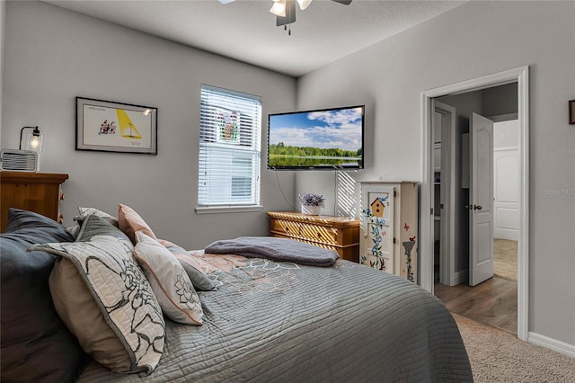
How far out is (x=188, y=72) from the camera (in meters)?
3.57

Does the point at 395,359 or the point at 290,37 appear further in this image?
the point at 290,37

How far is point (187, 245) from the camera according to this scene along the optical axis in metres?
3.57

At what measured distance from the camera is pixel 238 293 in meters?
1.40

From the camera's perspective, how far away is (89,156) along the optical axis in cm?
297

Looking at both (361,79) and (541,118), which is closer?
(541,118)

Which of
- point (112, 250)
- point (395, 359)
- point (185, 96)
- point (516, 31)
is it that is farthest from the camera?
point (185, 96)

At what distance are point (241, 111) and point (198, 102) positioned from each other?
0.62 meters

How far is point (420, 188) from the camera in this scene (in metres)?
3.12

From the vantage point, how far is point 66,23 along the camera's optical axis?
2832 millimetres

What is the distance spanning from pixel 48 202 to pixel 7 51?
5.04 feet

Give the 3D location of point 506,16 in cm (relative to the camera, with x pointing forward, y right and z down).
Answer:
(250, 180, -144)

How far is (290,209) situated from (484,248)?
8.56 ft

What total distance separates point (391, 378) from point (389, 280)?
1.60ft

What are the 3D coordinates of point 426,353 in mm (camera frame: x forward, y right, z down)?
(1314, 600, 701)

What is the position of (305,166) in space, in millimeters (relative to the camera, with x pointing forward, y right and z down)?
(3852, 222, -313)

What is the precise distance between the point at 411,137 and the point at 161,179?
2.76 m

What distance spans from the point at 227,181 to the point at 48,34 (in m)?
2.25

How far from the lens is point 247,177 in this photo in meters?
4.20

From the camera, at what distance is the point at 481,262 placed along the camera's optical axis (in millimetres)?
3822

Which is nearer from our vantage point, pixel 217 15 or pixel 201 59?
pixel 217 15

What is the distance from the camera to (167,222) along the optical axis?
3.43 metres

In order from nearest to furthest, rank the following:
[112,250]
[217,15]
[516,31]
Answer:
[112,250] < [516,31] < [217,15]
